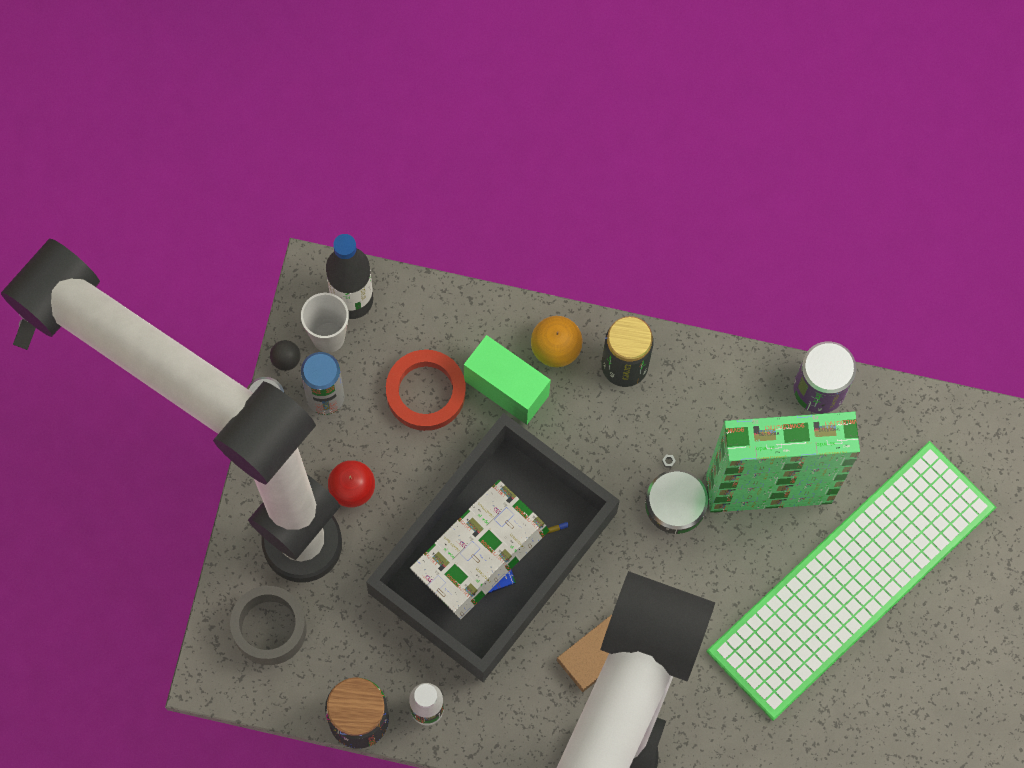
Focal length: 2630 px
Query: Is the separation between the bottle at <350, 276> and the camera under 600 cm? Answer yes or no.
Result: yes
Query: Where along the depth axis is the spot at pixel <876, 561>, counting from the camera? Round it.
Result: 361 cm
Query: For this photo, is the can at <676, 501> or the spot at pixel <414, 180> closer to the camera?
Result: the can at <676, 501>
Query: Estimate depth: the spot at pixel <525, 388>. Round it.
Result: 360 cm
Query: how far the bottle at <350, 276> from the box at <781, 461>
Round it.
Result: 64 cm
